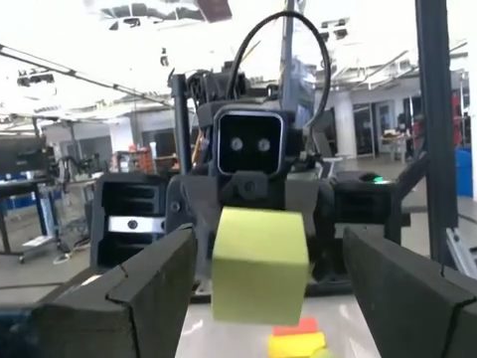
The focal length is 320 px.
Distance from the fingertips to the light green block @ x=260, y=250: 2 cm.
